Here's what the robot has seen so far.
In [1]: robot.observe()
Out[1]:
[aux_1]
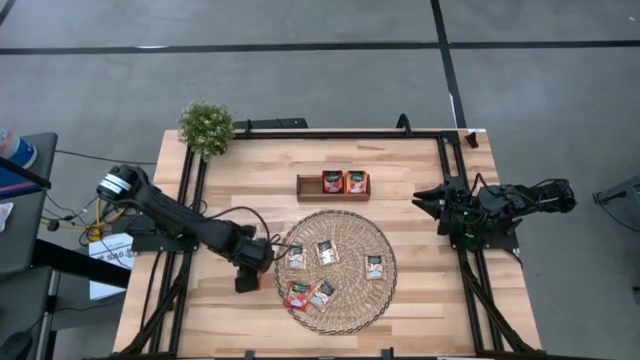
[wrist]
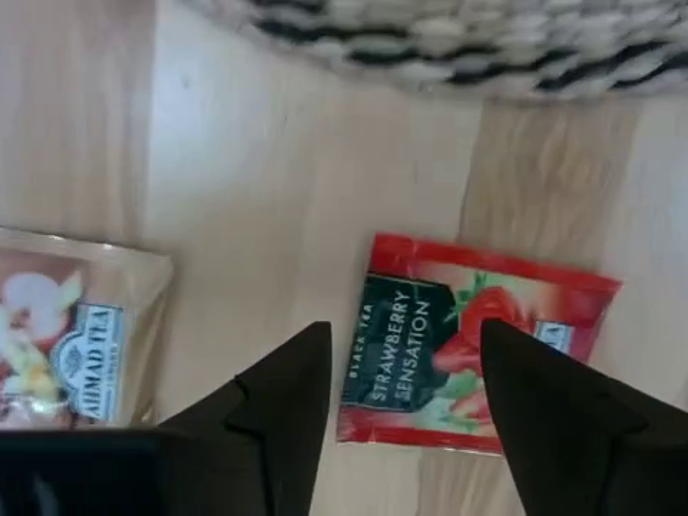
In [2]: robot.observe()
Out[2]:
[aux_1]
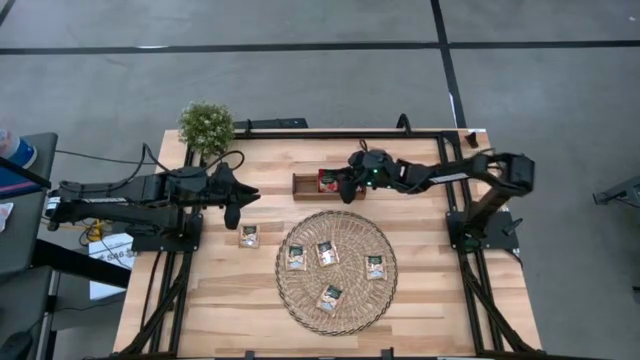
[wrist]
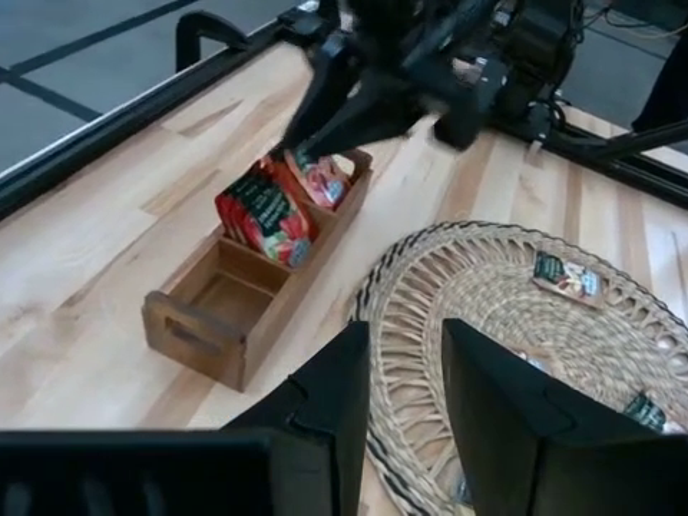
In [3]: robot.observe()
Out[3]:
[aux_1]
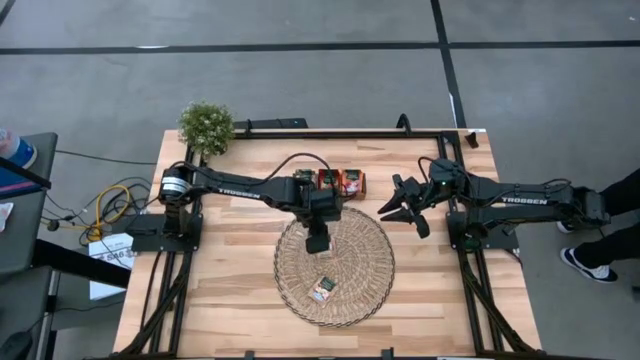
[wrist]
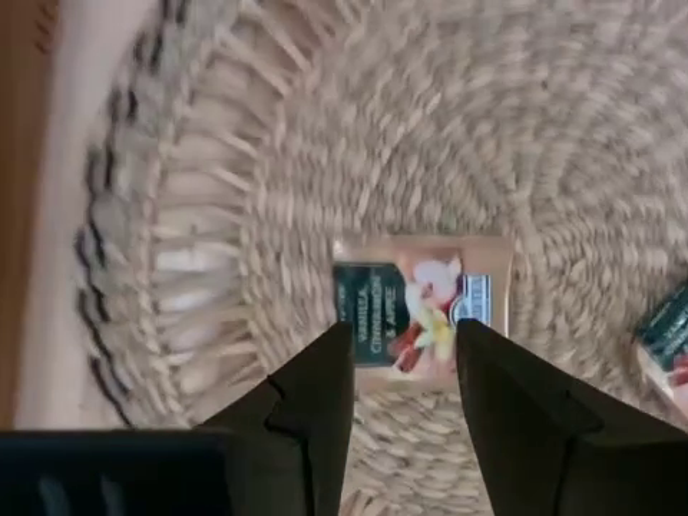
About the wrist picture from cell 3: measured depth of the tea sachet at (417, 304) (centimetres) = 19.2
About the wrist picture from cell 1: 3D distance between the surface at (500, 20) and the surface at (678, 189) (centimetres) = 7.2
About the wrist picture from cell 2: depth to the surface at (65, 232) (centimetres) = 38.6
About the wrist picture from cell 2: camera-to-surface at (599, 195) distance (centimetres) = 60.2
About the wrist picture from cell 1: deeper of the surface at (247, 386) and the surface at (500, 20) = surface at (500, 20)
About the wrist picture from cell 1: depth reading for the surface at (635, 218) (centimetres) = 13.1
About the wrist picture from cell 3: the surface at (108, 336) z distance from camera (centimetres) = 18.9
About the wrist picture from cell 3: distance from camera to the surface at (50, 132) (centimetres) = 18.7
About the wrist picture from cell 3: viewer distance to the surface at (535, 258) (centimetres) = 19.8
